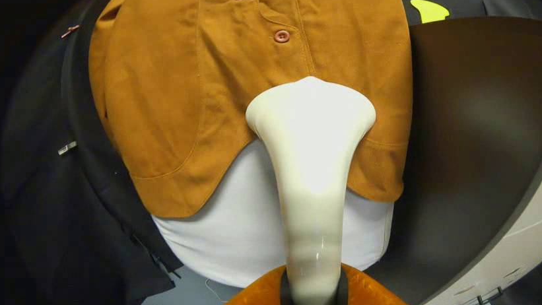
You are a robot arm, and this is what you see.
<question>Is the dark brown table at 482,147 or the matt mustard-brown cloth shirt at 205,81 the nearer one?
a: the dark brown table
b: the matt mustard-brown cloth shirt</question>
<answer>a</answer>
<question>Is the surface at 218,186 or the surface at 280,80 the nearer one?
a: the surface at 280,80
b: the surface at 218,186</question>
<answer>a</answer>
<question>Is the surface at 418,205 or the surface at 260,283 the nearer one?
a: the surface at 260,283
b: the surface at 418,205</question>
<answer>a</answer>
<question>Is the surface at 438,226 or the surface at 418,201 the nearer one?
a: the surface at 438,226
b: the surface at 418,201</question>
<answer>a</answer>
